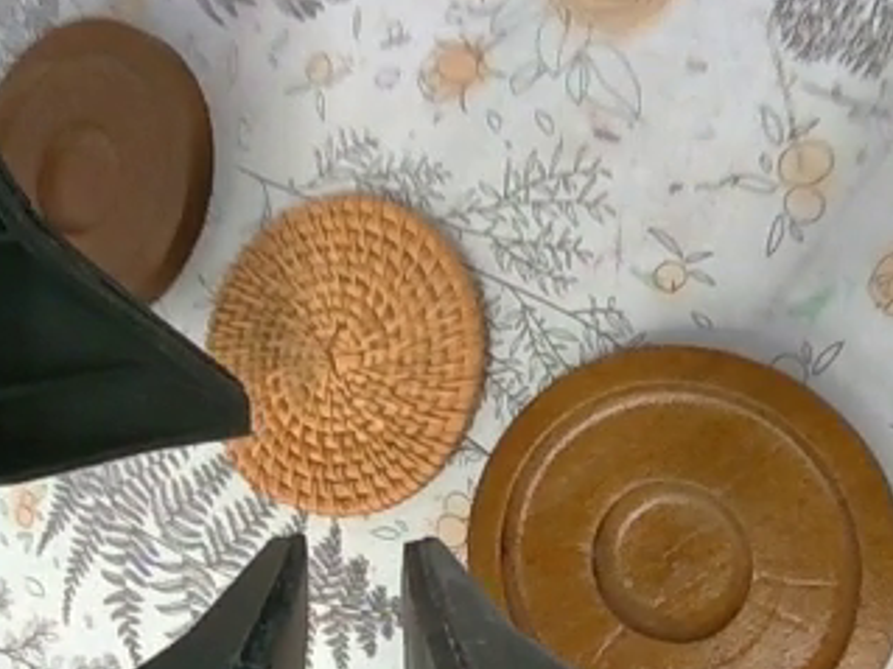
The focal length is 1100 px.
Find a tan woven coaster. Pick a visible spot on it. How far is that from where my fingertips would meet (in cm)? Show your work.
Where the fingertips would meet: at (354, 558), depth ≈ 14.9 cm
Tan woven coaster: at (345, 326), depth ≈ 32.9 cm
Ahead = object depth − fingertip depth = 32.9 − 14.9 = 18.0 cm
Right of the fingertips ≈ -0.4 cm
Down from the fingertips ≈ -4.7 cm
Distance = √(ahead² + right² + down²) = √(18.0² + (-0.4)² + (-4.7)²) = 18.6 cm
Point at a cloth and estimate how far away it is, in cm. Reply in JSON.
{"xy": [813, 57], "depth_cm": 26.7}
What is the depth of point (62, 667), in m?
0.397
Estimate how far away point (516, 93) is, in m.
0.308
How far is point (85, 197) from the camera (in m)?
0.384
